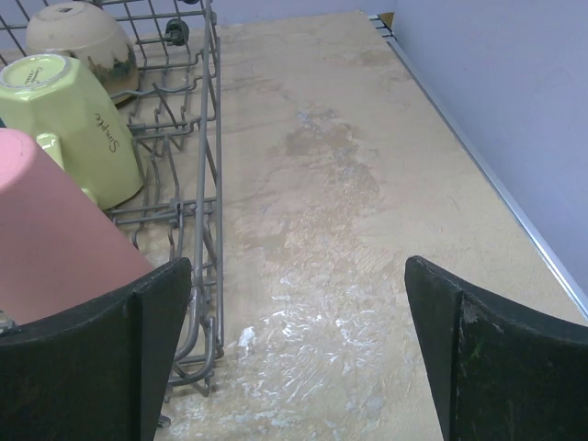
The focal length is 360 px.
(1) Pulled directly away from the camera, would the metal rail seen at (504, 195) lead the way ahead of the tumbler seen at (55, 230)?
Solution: yes
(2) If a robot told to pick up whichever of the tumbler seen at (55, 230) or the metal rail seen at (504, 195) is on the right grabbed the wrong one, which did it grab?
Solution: the tumbler
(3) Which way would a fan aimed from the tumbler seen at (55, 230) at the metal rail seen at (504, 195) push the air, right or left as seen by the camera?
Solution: right
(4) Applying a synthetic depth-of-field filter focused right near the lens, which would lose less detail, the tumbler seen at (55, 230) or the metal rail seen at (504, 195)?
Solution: the tumbler
